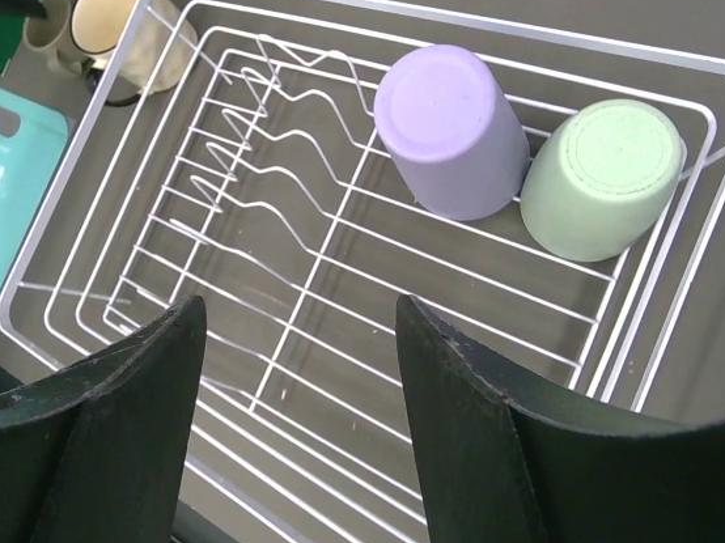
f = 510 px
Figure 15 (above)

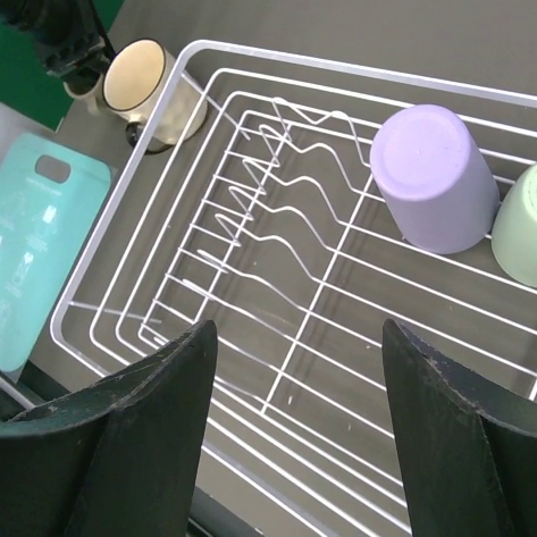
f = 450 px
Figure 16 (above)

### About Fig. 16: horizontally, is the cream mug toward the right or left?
Left.

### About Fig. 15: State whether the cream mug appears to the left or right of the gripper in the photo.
Left.

